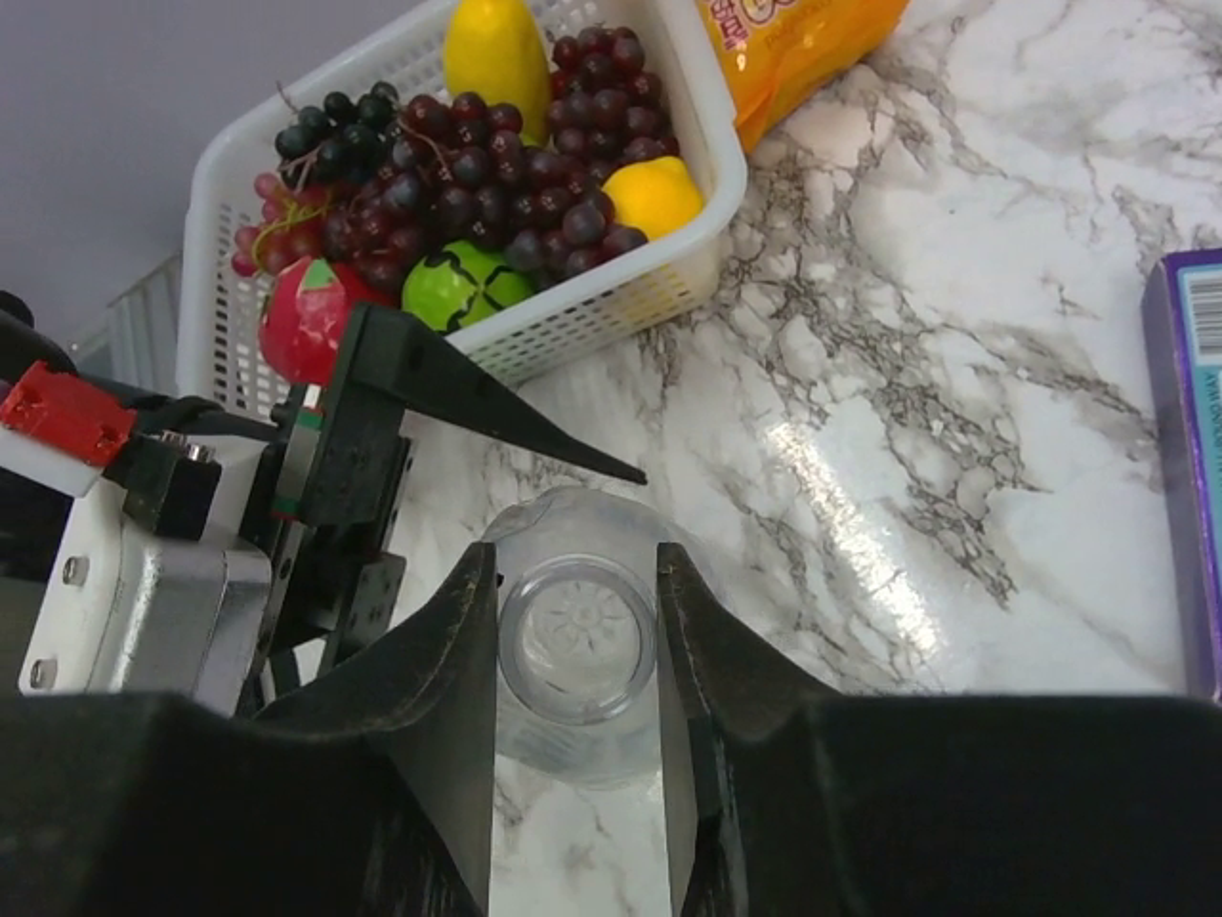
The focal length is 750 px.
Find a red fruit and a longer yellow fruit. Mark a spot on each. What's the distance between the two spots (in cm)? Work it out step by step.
Red fruit: at (312, 300), depth ≈ 43.2 cm
Longer yellow fruit: at (493, 56), depth ≈ 44.0 cm
Difference across the image ≈ 17.9 cm
Depth difference = 44.0 − 43.2 = 0.8 cm
Total distance = √(difference across the image² + depth difference²) = √(17.9² + 0.8²) = 17.9 cm
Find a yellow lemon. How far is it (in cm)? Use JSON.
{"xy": [655, 195], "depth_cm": 38.8}
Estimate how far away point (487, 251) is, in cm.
41.9
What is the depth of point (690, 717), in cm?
6.9
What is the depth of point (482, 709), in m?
0.098
